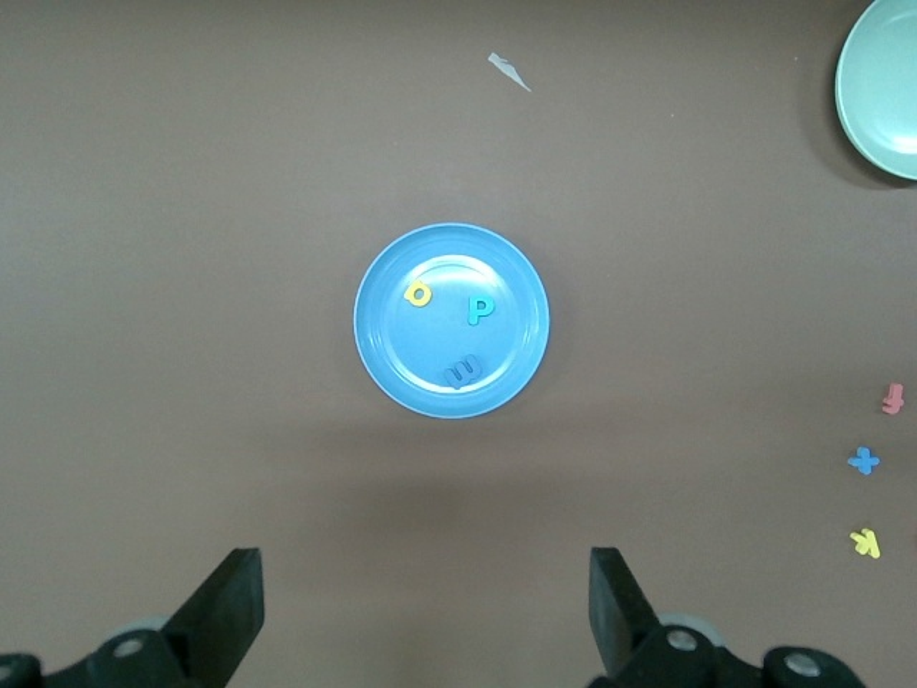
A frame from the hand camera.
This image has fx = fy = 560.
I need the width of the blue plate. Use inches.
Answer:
Side to side, the width of the blue plate is about 7.8 inches.
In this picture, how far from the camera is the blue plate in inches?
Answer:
The distance between the lens and the blue plate is 22.7 inches.
